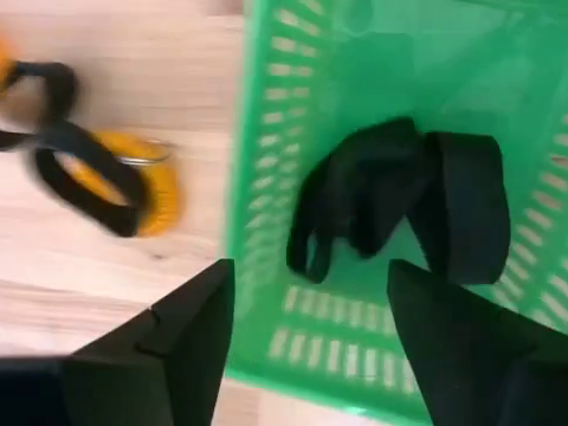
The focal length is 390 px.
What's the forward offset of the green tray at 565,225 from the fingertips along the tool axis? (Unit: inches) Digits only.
0.9
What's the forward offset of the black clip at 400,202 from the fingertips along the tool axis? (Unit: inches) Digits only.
1.1
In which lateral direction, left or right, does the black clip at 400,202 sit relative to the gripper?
right
